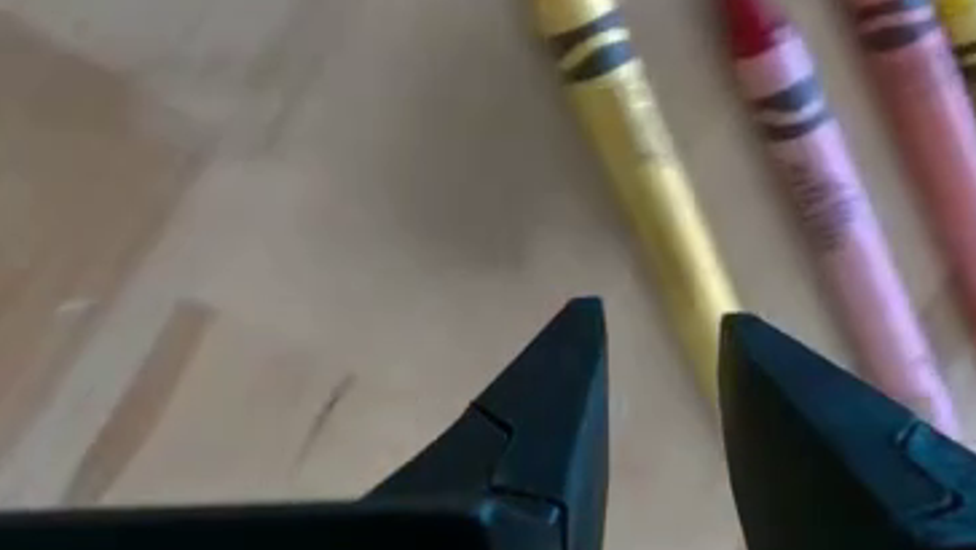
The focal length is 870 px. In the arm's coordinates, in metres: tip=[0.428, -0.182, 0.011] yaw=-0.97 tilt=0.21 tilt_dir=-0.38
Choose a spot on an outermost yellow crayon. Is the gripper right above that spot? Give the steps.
Outermost yellow crayon: at (636, 151)
Going straight down, the gripper lands at: (664, 307)
Offset right in the picture ≈ -0.004 m
Offset up in the picture ≈ 0.022 m
Picture right, in the arm's axes = (cos(yaw), sin(yaw)) = (cos(-0.97), sin(-0.97)) = (0.565, -0.825)
Picture up, in the arm's axes = (-sin(yaw), cos(yaw)) = (0.825, 0.565)
Move = offset right · picture right + offset up · picture up = -0.004 · (0.565, -0.825) + 0.022 · (0.825, 0.565) = (0.016, 0.016) m
Goal = tip + move = (0.428, -0.182) + (0.016, 0.016) = (0.444, -0.166) m
Distance to move = √(0.016² + 0.016²) = 0.023 m
Lined up (within 0.02 m)? 0.023 ≥ 0.02, so no
